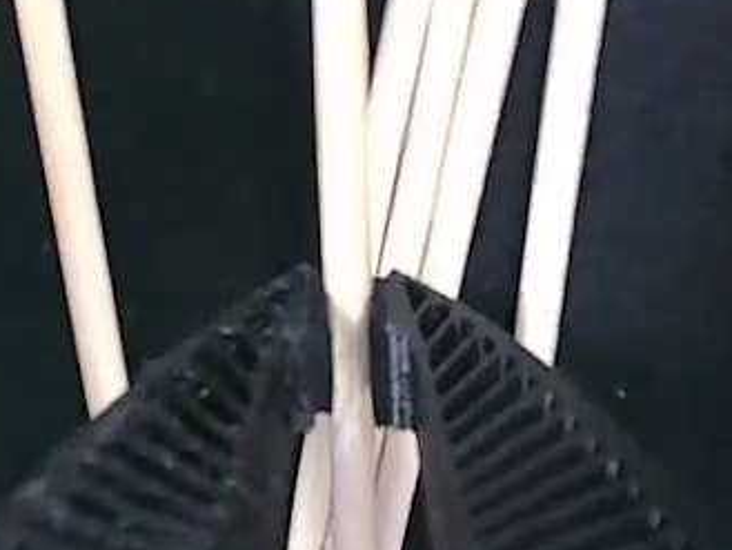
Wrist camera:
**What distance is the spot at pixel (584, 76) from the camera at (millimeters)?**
131

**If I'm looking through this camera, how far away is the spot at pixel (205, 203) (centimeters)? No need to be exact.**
14

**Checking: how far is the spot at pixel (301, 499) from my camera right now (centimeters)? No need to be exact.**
14

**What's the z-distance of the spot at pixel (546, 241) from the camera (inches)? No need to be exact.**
5

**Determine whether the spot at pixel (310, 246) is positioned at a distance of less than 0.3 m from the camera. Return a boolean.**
True

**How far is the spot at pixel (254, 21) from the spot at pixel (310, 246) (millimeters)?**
31

